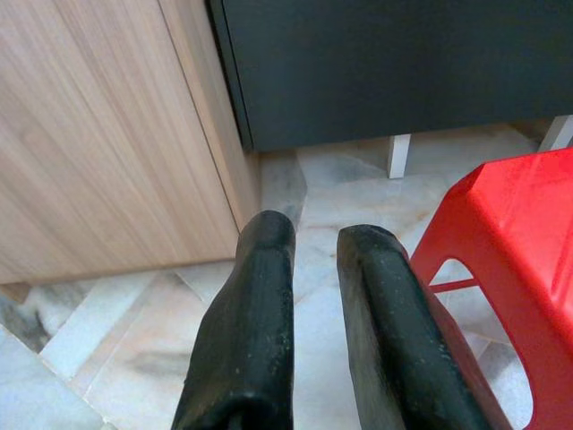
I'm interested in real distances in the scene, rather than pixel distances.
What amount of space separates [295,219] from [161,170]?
41.7cm

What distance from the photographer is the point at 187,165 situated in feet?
1.811

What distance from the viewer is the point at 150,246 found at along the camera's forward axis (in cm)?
70.5

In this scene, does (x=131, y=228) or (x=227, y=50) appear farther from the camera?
(x=131, y=228)

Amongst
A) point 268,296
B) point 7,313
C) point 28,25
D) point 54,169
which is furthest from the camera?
point 7,313

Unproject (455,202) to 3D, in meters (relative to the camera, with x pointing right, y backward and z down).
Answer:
(0.162, -0.355, -0.012)

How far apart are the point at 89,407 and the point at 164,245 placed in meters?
0.323

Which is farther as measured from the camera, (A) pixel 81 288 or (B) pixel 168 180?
(A) pixel 81 288

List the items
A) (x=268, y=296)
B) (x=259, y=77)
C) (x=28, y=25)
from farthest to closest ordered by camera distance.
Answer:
(x=259, y=77), (x=28, y=25), (x=268, y=296)

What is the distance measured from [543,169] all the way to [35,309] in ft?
3.195

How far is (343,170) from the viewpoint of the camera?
1001 mm

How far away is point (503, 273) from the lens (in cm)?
29.3

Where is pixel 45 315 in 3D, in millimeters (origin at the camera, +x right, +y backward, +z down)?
(-541, -802, 225)

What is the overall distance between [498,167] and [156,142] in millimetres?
429

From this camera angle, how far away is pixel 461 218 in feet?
1.140

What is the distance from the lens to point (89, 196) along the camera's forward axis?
589mm

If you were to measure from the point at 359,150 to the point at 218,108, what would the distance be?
59.2cm

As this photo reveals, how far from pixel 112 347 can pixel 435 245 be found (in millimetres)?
664

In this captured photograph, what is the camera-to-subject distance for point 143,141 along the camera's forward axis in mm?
515

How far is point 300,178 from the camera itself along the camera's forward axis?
1000 mm

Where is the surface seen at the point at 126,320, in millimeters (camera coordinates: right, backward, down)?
(-348, -775, 226)

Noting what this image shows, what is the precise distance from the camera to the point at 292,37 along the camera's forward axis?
580mm

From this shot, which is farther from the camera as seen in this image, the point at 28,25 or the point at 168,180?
the point at 168,180
